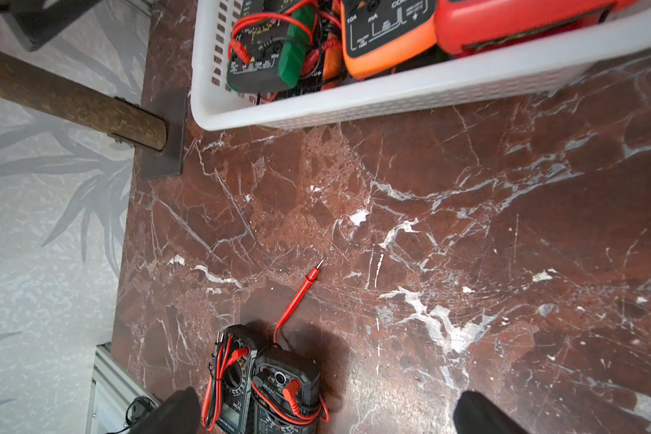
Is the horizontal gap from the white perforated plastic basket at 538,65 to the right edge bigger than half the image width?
No
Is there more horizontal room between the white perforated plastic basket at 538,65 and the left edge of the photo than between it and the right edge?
Yes
